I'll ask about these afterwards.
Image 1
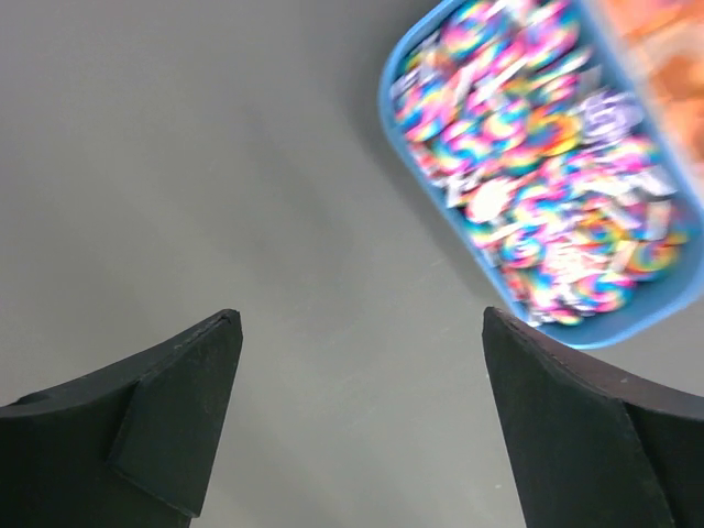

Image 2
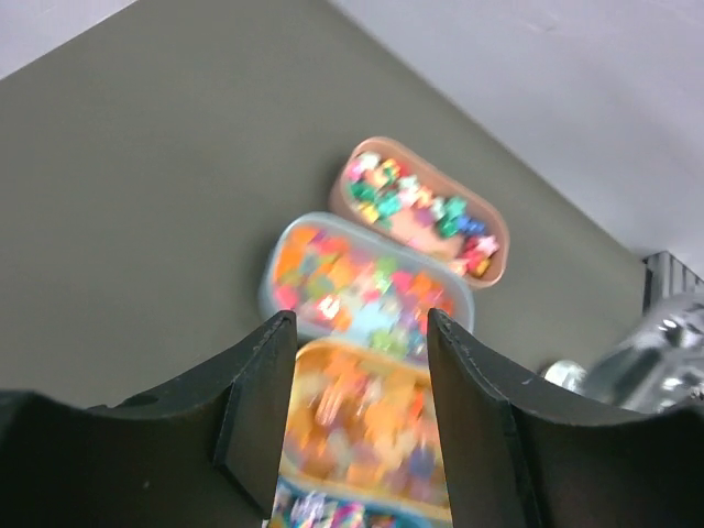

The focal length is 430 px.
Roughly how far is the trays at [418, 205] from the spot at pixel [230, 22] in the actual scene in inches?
11
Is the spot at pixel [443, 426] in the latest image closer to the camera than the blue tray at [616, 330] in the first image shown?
Yes.
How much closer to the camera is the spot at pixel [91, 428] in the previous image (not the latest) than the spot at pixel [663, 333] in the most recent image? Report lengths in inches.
9
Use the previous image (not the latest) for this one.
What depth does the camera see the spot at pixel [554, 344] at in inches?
4
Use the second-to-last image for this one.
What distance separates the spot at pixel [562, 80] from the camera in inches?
8
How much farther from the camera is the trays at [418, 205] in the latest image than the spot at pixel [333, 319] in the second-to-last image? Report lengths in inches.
7
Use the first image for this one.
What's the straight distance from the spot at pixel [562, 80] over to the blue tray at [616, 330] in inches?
5
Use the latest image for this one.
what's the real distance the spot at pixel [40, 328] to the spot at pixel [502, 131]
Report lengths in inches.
23
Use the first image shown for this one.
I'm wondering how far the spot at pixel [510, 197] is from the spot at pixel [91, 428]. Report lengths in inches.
8
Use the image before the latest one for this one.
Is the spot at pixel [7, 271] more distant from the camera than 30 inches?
No.
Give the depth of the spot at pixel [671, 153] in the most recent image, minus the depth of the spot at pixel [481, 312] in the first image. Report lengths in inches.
11
